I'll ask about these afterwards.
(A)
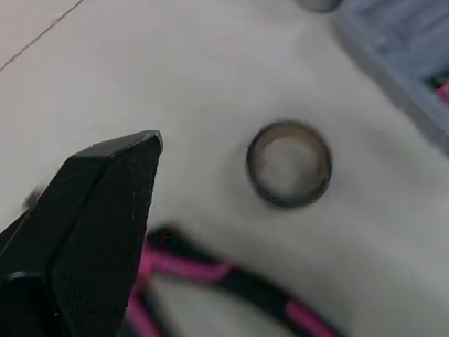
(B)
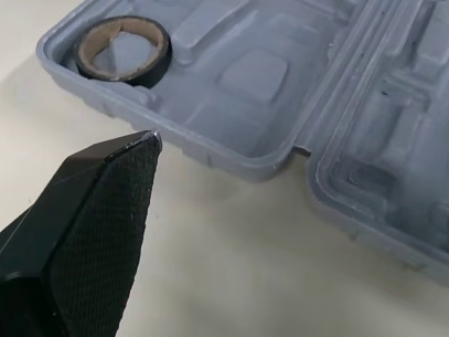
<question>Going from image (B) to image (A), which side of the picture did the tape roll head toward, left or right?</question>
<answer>right</answer>
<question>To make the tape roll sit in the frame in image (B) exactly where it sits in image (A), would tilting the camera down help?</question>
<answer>no</answer>
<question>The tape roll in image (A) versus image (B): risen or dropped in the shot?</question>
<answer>dropped</answer>
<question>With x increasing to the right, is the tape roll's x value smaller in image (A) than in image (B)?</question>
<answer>no</answer>
